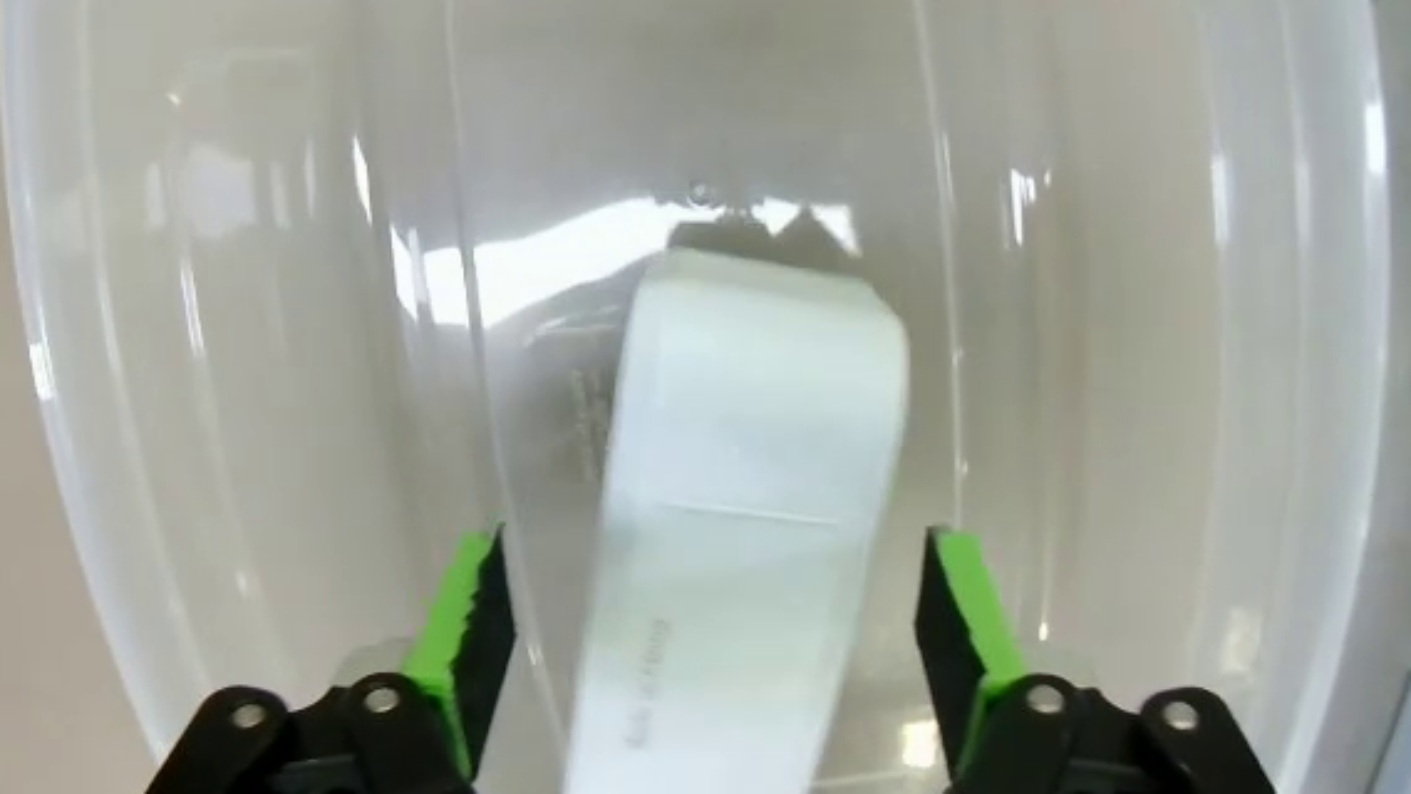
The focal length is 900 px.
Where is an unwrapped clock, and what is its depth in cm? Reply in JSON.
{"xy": [737, 509], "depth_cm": 15.2}
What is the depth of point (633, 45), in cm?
20.7
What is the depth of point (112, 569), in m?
0.127
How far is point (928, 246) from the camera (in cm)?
21.0
